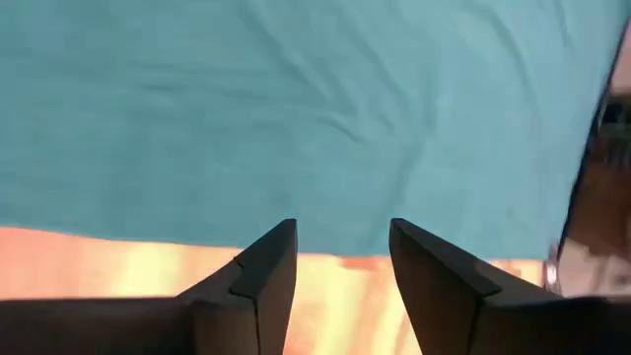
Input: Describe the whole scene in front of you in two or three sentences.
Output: A slightly wrinkled teal cloth fills most of the view, with an orange and yellow striped surface showing along its lower edge. My two black gripper fingers reach in from the bottom. On the right there is a blurry area with dark, brown and pinkish patches.
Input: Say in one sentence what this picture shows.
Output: Two dark gripper fingers point toward a teal cloth lying over a surface with bright orange and yellow stripes.
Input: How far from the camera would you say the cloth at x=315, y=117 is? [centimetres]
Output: 29 centimeters
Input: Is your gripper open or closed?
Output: It is open.
